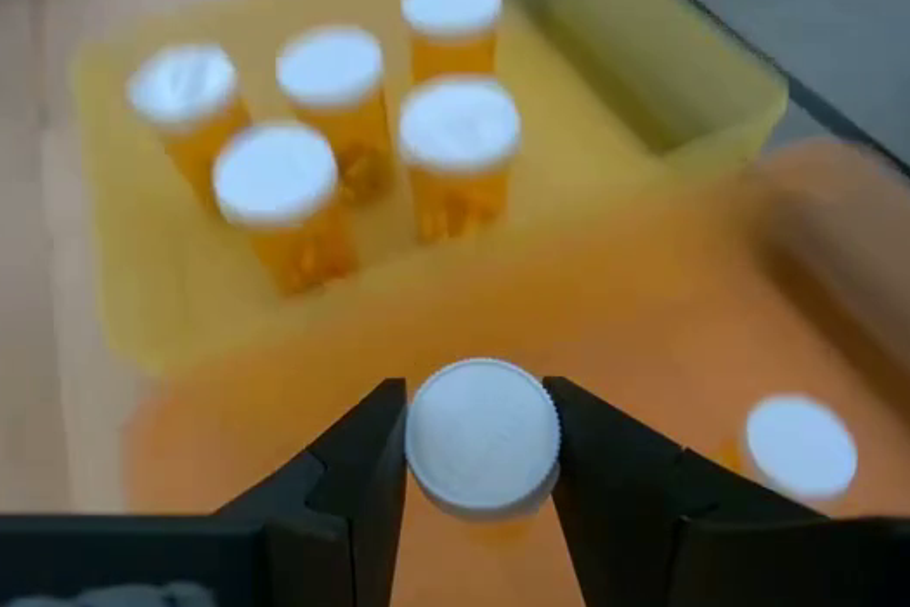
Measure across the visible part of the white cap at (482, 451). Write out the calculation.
Actual size ≈ 2.7 cm
Endpoints: (482, 359), (482, 517)
Size in pixels = 517 - 359 = 158 px
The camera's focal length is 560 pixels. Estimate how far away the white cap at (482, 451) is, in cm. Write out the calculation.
Distance = focal length · actual size / size in pixels = 560 · 2.7 / 158 = 9.6 cm
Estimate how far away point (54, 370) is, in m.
0.246
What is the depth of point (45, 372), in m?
0.246
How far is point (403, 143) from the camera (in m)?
0.209
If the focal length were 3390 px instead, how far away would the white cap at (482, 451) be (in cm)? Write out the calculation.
Distance = focal length · actual size / size in pixels = 3390 · 2.7 / 158 = 57.9 cm
